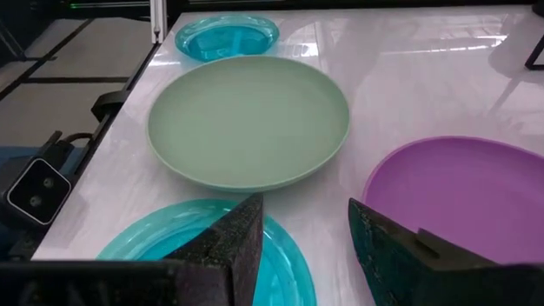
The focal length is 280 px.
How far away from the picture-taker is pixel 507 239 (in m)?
0.20

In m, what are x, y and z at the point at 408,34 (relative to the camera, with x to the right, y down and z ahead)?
(0.206, -0.180, 0.424)

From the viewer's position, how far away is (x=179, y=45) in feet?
1.33

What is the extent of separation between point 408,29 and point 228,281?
0.48 metres

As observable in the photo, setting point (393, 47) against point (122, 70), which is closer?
point (393, 47)

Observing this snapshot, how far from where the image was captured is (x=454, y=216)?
8.62 inches

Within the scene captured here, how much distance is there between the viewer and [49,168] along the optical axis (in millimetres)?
233

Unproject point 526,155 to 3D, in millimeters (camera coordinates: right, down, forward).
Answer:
(211, 2, 230)

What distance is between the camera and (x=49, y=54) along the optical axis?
2247 millimetres

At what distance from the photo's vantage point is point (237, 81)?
33.0 centimetres

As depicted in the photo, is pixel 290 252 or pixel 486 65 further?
pixel 486 65

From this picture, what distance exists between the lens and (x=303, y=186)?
24.7cm

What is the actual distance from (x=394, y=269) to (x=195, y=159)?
0.706ft

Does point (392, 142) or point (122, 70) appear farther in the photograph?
point (122, 70)

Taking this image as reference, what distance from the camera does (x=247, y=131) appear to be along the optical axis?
0.952 ft

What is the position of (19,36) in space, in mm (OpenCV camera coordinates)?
(-2049, -949, 2318)

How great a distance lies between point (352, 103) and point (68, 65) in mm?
2471

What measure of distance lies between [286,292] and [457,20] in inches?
19.47

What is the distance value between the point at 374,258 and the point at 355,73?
317mm

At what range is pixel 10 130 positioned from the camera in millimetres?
1617

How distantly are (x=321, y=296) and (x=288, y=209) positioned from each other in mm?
70

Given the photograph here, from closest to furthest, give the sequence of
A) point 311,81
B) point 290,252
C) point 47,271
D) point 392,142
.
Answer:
1. point 47,271
2. point 290,252
3. point 392,142
4. point 311,81

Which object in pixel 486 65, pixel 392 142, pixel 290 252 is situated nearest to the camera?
pixel 290 252
